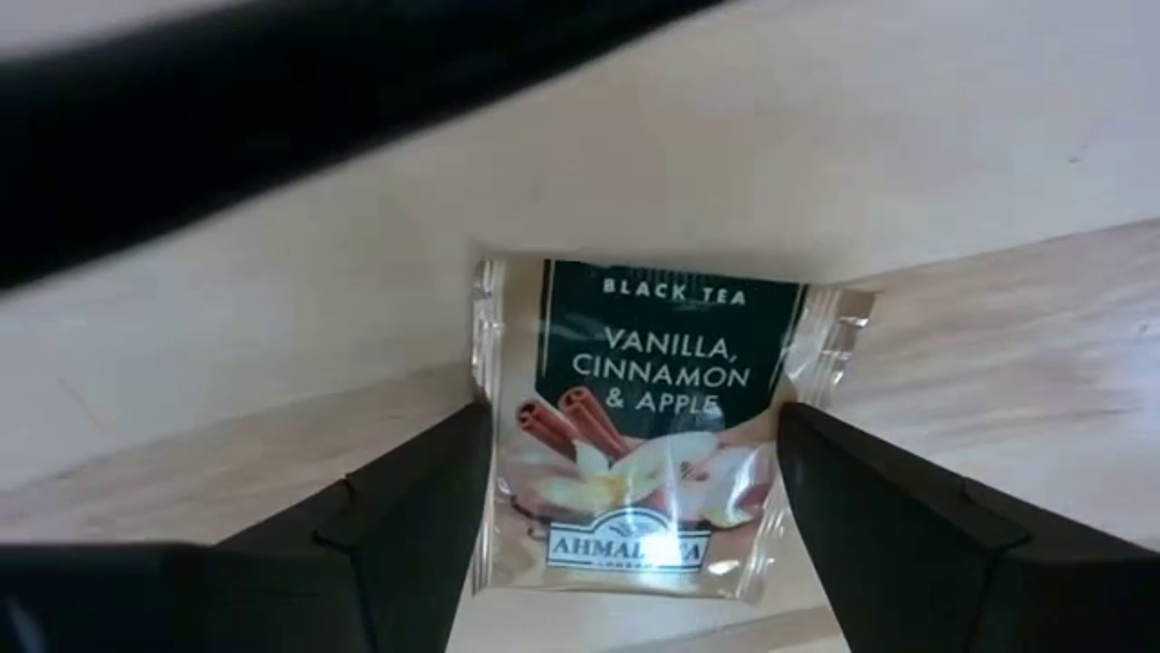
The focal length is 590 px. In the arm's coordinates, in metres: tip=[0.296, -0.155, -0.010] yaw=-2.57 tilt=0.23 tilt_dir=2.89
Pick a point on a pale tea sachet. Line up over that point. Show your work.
Pale tea sachet: at (635, 445)
Going straight down, the gripper lands at: (637, 434)
Gap right in the image ~ -0.001 m
Gap up in the image ~ -0.002 m
Image right, in the arm's axes = (cos(yaw), sin(yaw)) = (cos(-2.57), sin(-2.57)) = (-0.841, -0.541)
Image up, in the arm's axes = (-sin(yaw), cos(yaw)) = (0.541, -0.841)
Move = gap right * image right + gap up * image up = -0.001 * (-0.841, -0.541) + (-0.002) * (0.541, -0.841) = (0.000, 0.002) m
Target = tip + move = (0.296, -0.155) + (0.000, 0.002) = (0.296, -0.153) m
Length of the move = sqrt(0.000**2 + 0.002**2) = 0.002 m
Lined up before moving (within 0.02 m)? 0.002 < 0.02, so yes
